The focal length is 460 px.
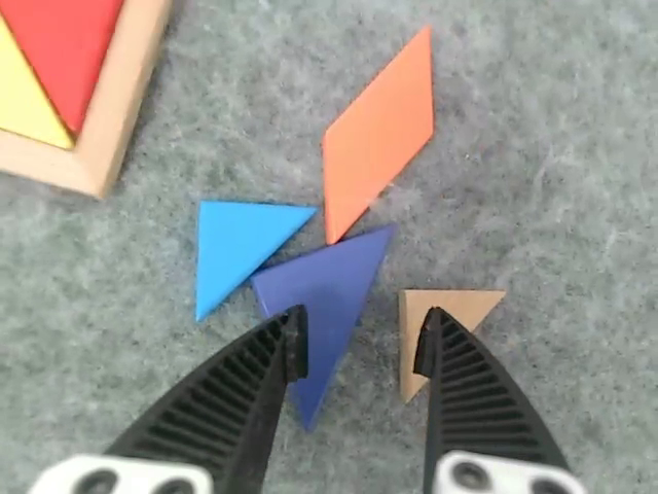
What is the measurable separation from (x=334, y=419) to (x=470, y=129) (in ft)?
0.349

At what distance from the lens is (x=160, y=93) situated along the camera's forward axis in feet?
0.458

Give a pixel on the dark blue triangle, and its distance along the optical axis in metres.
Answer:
(333, 292), 0.141 metres

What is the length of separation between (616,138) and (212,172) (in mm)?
145

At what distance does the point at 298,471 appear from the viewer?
14.2 centimetres

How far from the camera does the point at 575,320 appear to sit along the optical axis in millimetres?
165

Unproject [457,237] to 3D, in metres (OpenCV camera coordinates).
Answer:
(0.040, -0.003, 0.157)

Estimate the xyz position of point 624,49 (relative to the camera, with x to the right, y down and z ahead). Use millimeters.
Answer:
(108, -75, 175)

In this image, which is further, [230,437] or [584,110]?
[584,110]

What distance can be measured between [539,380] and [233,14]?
15.7 centimetres

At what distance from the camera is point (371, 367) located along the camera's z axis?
0.148 metres

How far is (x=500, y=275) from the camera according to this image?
16.0 centimetres

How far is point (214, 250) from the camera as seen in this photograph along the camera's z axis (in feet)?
0.439

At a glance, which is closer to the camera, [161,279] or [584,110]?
[161,279]

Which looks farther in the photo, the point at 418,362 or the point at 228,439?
the point at 418,362

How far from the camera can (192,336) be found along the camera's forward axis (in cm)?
13.8

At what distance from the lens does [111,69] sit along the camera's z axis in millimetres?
132

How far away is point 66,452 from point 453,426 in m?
0.109
